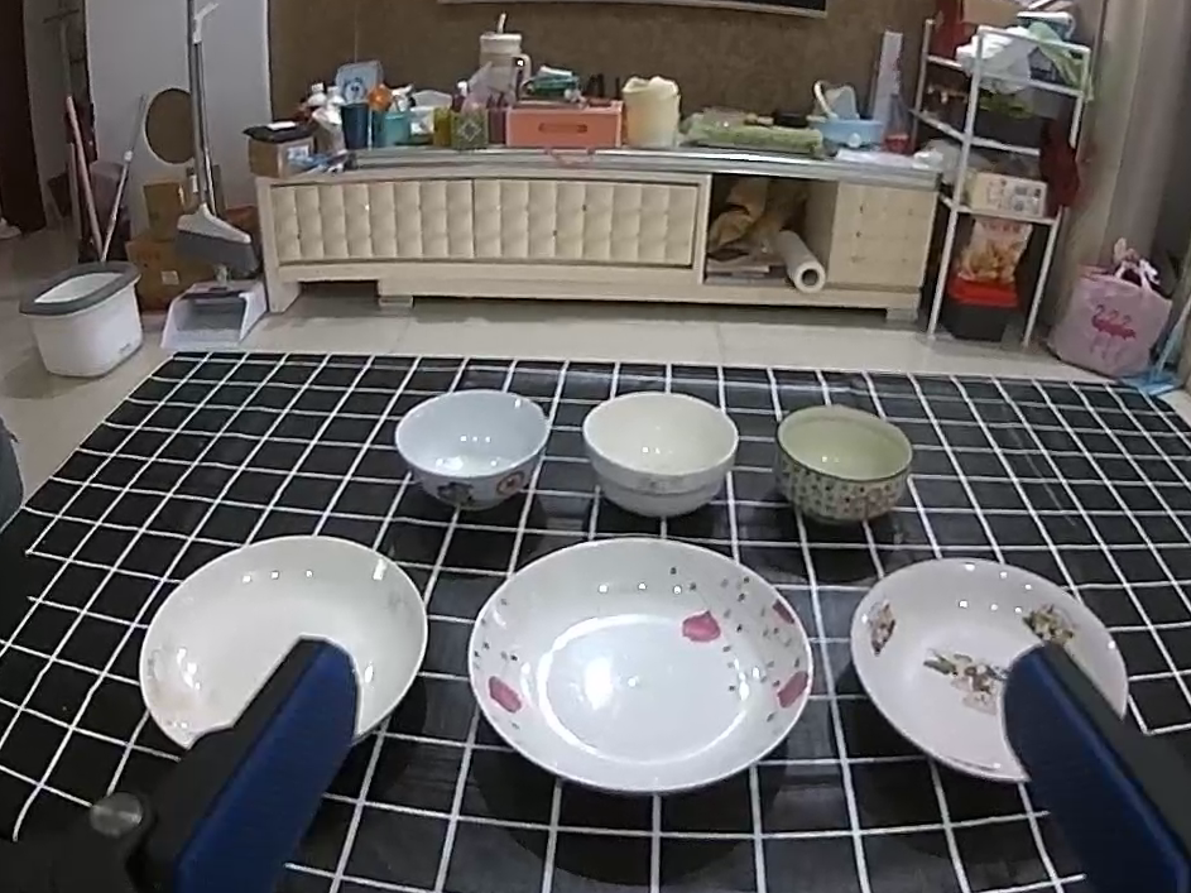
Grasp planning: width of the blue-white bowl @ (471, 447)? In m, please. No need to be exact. ~0.11 meters
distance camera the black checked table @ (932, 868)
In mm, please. ~330 millimeters
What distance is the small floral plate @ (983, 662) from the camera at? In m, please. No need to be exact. ~0.45 meters
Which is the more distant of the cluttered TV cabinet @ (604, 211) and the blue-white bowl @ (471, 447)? the cluttered TV cabinet
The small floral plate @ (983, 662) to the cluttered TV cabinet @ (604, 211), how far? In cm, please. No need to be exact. ~159 centimeters
